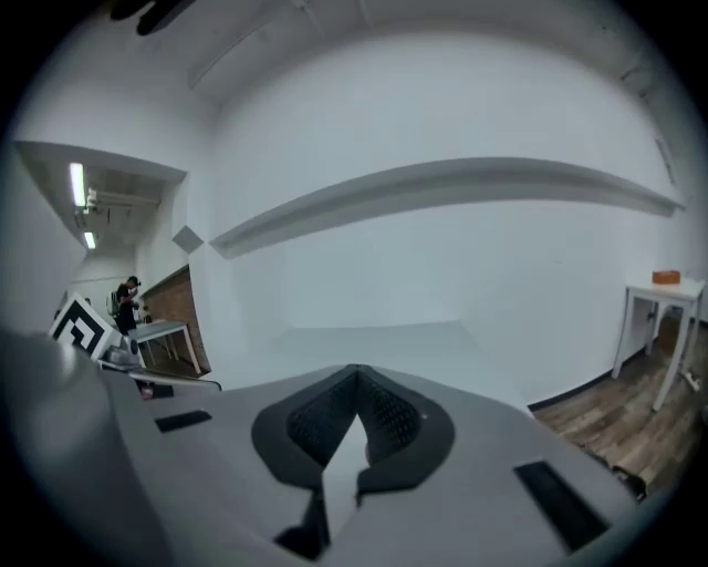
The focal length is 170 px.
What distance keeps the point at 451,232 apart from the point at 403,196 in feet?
1.02

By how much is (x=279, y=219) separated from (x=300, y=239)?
226 mm

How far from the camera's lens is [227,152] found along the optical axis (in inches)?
38.25

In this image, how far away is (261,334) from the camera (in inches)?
47.41

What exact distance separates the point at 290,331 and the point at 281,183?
913 millimetres

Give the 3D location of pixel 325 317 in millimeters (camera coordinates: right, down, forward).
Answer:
(-183, 203, 1008)

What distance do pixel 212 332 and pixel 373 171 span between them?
167.0 cm

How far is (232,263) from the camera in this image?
1.22 metres

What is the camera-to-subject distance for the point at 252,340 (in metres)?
1.25

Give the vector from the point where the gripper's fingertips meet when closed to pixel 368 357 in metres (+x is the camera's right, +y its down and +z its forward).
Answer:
(0.058, 0.225, 0.501)

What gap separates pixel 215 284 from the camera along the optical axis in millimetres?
1145

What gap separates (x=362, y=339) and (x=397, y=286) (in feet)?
1.07

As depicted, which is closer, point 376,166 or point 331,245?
point 376,166

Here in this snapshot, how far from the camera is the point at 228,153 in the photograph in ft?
3.17

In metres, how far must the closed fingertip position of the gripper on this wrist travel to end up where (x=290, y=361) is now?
0.67

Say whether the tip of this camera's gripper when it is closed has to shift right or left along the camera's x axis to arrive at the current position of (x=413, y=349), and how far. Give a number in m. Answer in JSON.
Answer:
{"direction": "right", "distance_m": 0.230}

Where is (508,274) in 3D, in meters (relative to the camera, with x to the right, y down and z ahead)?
(0.789, -0.053, 0.688)

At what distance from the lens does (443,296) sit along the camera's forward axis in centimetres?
80.2

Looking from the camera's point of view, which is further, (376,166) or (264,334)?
(264,334)

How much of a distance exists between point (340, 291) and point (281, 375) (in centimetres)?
54.4

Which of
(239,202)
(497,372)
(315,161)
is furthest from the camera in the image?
(239,202)

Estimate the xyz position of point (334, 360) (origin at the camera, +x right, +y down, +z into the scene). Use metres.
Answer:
(-0.082, 0.297, 0.617)

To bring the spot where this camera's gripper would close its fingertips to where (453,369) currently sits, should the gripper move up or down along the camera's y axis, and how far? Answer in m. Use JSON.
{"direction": "down", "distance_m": 0.203}

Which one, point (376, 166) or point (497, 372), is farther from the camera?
point (376, 166)

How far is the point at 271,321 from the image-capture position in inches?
45.34

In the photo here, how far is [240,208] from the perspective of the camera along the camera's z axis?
3.107 feet

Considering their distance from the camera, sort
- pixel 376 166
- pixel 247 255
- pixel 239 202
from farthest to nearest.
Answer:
pixel 247 255 > pixel 239 202 > pixel 376 166
